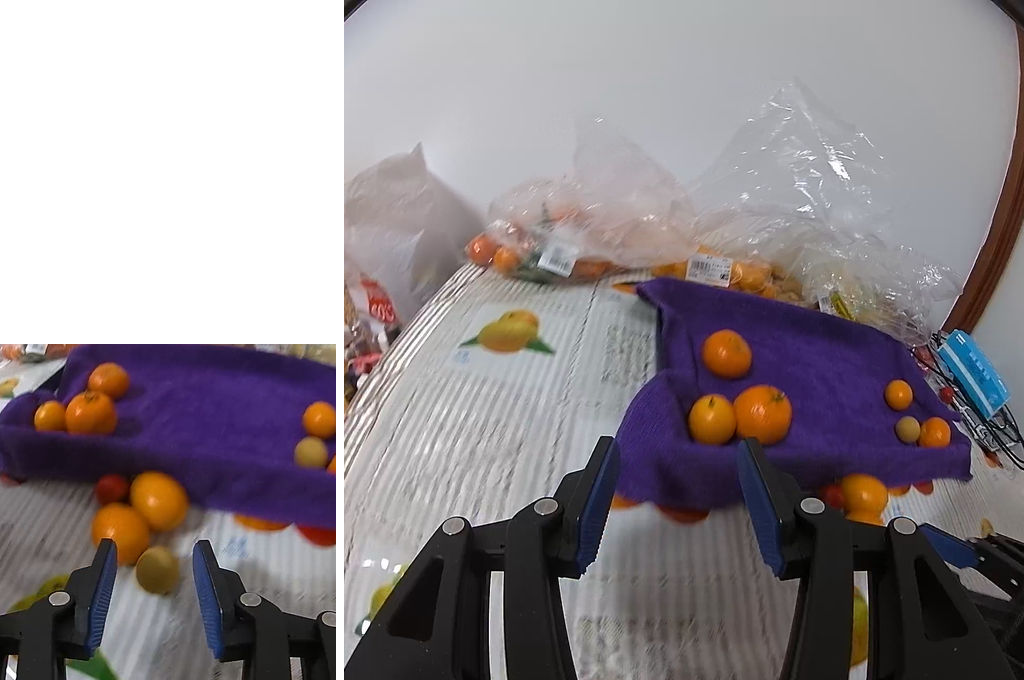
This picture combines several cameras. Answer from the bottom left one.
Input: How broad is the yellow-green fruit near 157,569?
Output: About 2.4 centimeters, judging by the image.
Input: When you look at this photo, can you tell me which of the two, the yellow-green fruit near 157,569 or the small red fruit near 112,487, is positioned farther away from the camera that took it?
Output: Looks like the small red fruit.
